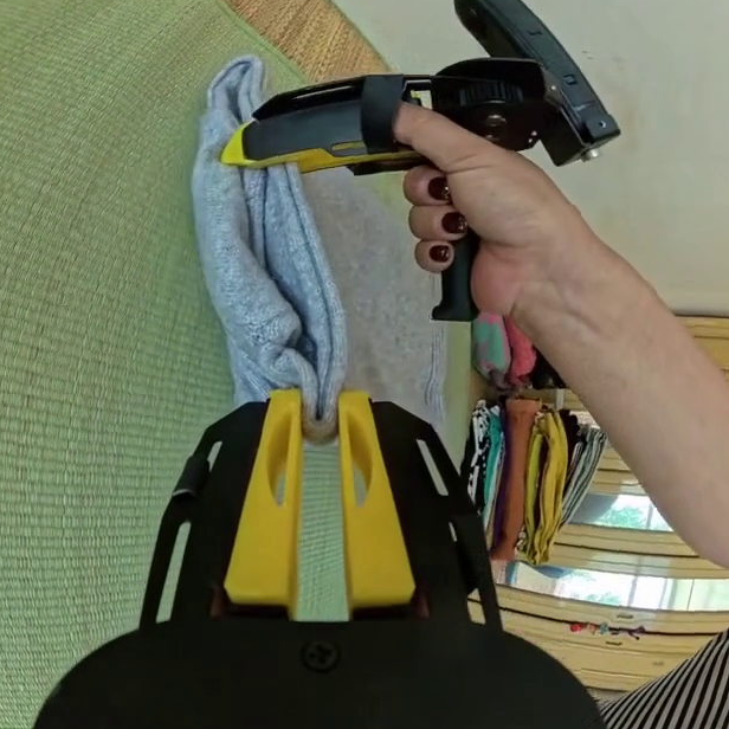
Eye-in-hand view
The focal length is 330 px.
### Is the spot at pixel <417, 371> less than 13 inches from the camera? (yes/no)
no

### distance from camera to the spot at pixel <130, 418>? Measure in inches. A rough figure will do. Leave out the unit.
7

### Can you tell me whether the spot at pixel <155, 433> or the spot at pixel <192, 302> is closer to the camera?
spot at pixel <155, 433>

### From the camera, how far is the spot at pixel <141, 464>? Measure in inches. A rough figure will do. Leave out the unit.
7

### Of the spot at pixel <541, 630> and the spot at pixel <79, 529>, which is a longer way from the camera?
spot at pixel <541, 630>

